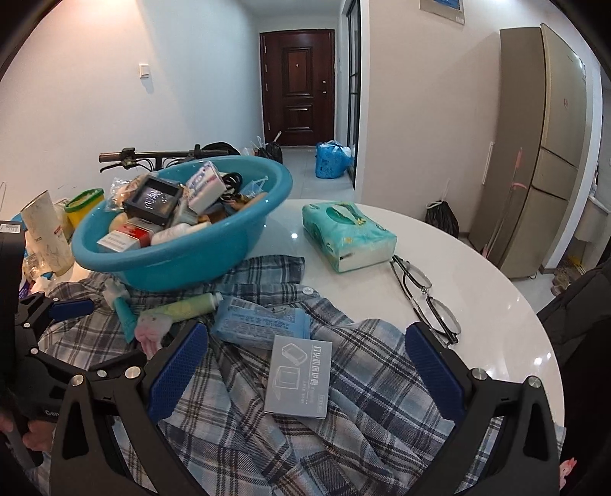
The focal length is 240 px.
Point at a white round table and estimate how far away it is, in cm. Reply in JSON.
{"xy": [477, 275], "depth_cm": 28.1}
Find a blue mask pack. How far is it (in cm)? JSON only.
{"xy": [264, 321], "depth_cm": 19.9}
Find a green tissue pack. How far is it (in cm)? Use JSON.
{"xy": [344, 237], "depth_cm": 27.9}
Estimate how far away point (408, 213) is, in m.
1.528
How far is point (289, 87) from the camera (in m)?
3.098
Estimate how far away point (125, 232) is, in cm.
24.4
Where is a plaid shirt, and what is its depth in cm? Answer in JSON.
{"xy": [363, 382], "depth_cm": 18.0}
